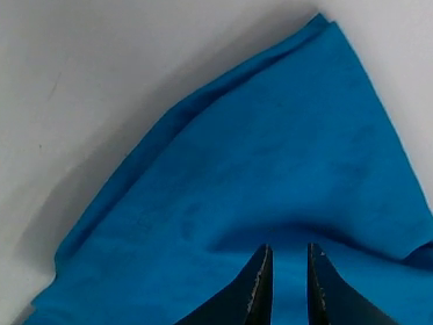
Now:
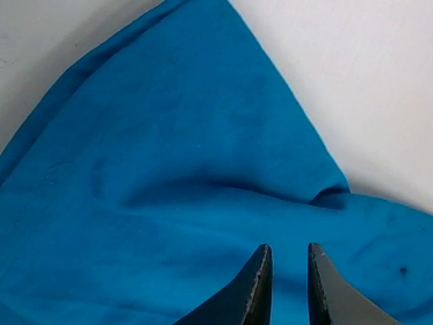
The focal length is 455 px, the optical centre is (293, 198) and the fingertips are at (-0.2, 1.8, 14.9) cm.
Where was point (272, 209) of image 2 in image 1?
[362, 265]
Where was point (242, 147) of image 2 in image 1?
[338, 197]
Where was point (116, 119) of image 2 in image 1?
[214, 163]
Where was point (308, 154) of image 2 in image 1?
[407, 210]
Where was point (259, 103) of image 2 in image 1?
[364, 153]
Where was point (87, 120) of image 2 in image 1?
[186, 164]
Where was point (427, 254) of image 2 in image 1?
out of view
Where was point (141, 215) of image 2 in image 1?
[226, 259]
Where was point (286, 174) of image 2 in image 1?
[381, 229]
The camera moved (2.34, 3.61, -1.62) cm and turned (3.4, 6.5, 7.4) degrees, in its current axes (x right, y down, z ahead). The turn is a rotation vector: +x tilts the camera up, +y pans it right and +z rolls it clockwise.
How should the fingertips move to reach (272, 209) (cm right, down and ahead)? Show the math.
Match in image 1: (362, 265)
Lens distortion: small
Corrected for the turn = (362, 265) rotated by (-3.4, -6.5, -7.4) degrees = (320, 286)
Parallax in y = 286 - 209 = 77 px
Pixels from centre = 286 - 198 = 88 px
Depth = (focal length * move down - pixels from centre * move ahead) / parallax = (455 * 3.61 - 88 * (-1.62)) / 77 = (1642.55 - (-142.56)) / 77 = 1785.11 / 77 = 23.2 cm
Right of the camera = (x - centre x) * depth / focal length = (272 - 293) * 23.2 / 455 = -1.1 cm
Down from the camera = (y - centre y) * depth / focal length = (209 - 198) * 23.2 / 455 = 0.6 cm
Offset = (right, down, depth) - fingertips = (-1.1, 0.6, 23.2) - (-0.2, 1.8, 14.9) = (-0.9, -1.2, 8.3) cm
Between the fingers? no
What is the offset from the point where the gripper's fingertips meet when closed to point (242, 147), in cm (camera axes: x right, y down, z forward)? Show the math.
Match in image 1: (338, 197)
Lens distortion: small
Corrected for the turn = (338, 197) rotated by (-3.4, -6.5, -7.4) degrees = (288, 221)
Parallax in y = 221 - 147 = 74 px
Pixels from centre = 221 - 198 = 23 px
Depth = (focal length * move down - pixels from centre * move ahead) / parallax = (455 * 3.61 - 23 * (-1.62)) / 74 = (1642.55 - (-37.26)) / 74 = 1679.81 / 74 = 22.7 cm
Right of the camera = (x - centre x) * depth / focal length = (242 - 293) * 22.7 / 455 = -2.5 cm
Down from the camera = (y - centre y) * depth / focal length = (147 - 198) * 22.7 / 455 = -2.5 cm
Offset = (right, down, depth) - fingertips = (-2.5, -2.5, 22.7) - (-0.2, 1.8, 14.9) = (-2.3, -4.3, 7.8) cm
Between the fingers? no
